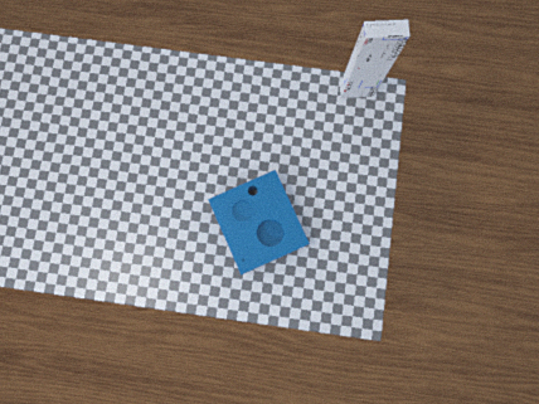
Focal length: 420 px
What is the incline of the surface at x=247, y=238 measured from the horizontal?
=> 0 deg
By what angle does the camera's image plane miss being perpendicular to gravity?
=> 9 deg
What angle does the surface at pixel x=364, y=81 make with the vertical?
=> 0 deg
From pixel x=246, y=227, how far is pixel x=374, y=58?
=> 14 in
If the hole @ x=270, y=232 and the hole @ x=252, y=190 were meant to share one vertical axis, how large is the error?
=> 3 in
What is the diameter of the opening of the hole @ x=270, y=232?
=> 2 in
